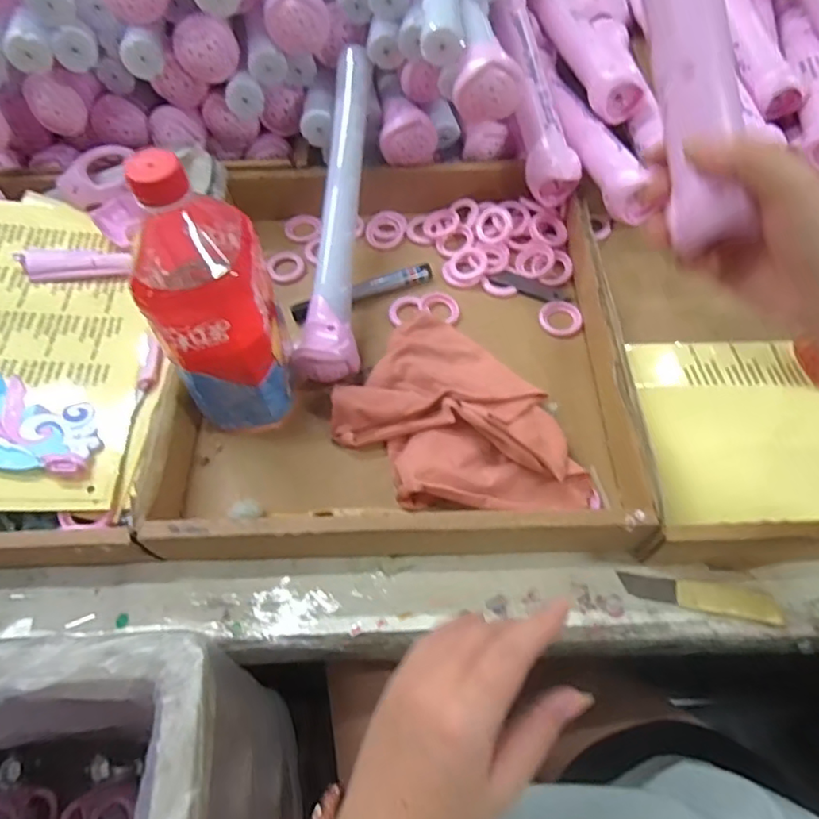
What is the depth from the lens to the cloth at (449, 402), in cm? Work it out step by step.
Opposite edges: (405, 322), (597, 509)
Actual size across the line of sight ≈ 20.8 cm
Apparent size = sqrt((597 - 405)^2 + (509 - 322)^2) = 268 px
Focal length ≈ 590 px
Depth = focal length * actual size / apparent size = 590 * 20.8 / 268 = 45.8 cm
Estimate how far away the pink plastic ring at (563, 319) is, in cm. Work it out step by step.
Opposite edges: (537, 319), (582, 319)
Actual size across the line of sight ≈ 4.0 cm
Apparent size = 582 - 537 = 45 px
Depth = focal length * actual size / apparent size = 590 * 4.0 / 45 = 52.4 cm
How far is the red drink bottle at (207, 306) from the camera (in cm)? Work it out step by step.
Opposite edges: (156, 148), (247, 429)
Actual size across the line of sight ≈ 20.4 cm
Apparent size = sqrt((247 - 156)^2 + (429 - 148)^2) = 295 px
Depth = focal length * actual size / apparent size = 590 * 20.4 / 295 = 40.8 cm
